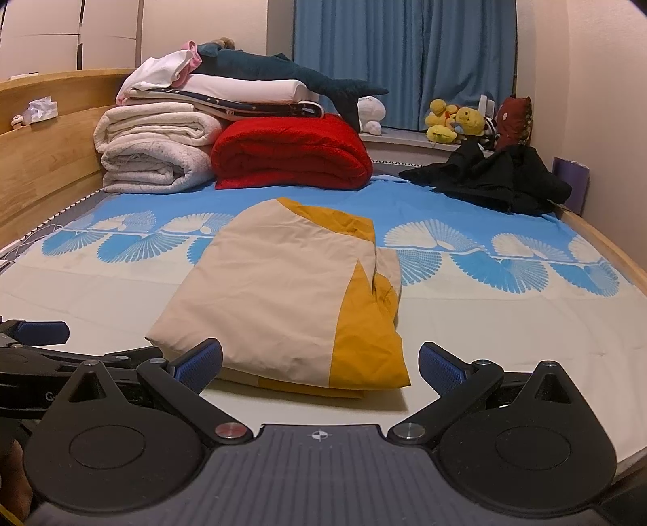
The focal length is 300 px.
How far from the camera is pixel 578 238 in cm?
75.2

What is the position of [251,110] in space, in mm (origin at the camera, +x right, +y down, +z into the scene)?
(-273, -623, 1023)

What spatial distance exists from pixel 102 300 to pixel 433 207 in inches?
37.55

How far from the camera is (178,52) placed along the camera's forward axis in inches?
36.45

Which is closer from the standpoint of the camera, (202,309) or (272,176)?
(202,309)

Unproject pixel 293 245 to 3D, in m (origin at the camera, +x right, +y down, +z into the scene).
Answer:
(-0.048, -0.045, 0.505)

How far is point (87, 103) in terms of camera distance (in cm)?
91.9

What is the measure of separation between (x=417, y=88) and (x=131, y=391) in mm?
2318

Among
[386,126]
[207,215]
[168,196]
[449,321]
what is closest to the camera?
[449,321]

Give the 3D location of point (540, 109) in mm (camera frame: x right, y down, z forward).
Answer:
(1186, -885, 1142)

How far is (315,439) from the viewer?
2.16 inches

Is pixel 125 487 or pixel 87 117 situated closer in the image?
pixel 125 487

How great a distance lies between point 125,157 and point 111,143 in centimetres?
12.8

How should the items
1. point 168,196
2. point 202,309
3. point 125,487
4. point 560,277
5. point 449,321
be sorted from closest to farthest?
1. point 125,487
2. point 202,309
3. point 449,321
4. point 560,277
5. point 168,196

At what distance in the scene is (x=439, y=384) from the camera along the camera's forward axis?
0.352 feet

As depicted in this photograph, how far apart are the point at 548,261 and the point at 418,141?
1023mm

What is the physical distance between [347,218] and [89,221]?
2.964 feet

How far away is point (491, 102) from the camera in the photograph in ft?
5.149

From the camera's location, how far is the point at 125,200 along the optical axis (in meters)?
1.011

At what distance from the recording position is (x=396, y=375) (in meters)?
0.299

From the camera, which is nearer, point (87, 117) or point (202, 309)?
point (202, 309)

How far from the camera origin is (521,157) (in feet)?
3.070

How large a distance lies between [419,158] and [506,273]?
1.057 meters
